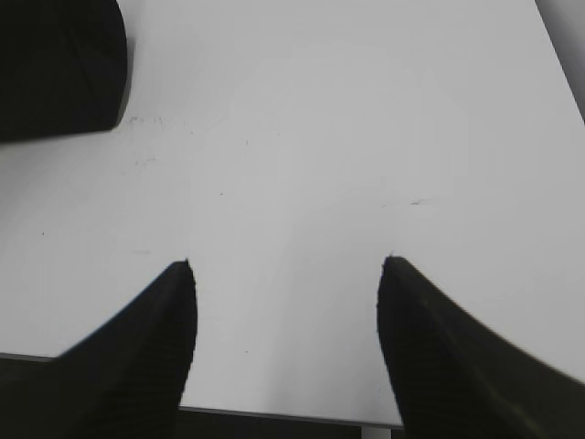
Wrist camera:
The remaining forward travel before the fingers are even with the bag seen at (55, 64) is 12.1 inches.
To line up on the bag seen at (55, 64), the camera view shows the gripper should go up.
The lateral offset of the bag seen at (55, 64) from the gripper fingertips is 7.7 inches left.
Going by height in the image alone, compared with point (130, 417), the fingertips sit higher.
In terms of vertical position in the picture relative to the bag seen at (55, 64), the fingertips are further down.
